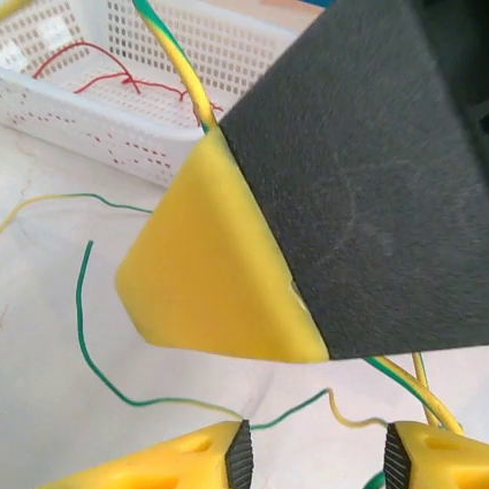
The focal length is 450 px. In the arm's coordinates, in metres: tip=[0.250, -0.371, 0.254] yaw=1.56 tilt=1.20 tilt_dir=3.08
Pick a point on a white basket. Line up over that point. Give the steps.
White basket: at (143, 132)
Going straight down, the gripper lands at: (318, 443)
Gap right in the image ≈ -0.136 m
Gap up in the image ≈ 0.323 m
Image right, in the arm's axes = (cos(yaw), sin(yaw)) = (cos(1.56), sin(1.56)) = (0.011, 1.000)
Image up, in the arm's axes = (-sin(yaw), cos(yaw)) = (-1.000, 0.011)
Move = gap right × image right + gap up × image up = -0.136 × (0.011, 1.000) + 0.323 × (-1.000, 0.011) = (-0.324, -0.132) m
New position = tip + move = (0.250, -0.371) + (-0.324, -0.132) = (-0.074, -0.503) m
Distance to move = √((-0.324)² + (-0.132)²) = 0.350 m
Lined up to begin with (within 0.02 m)? 0.350 ≥ 0.02, so no
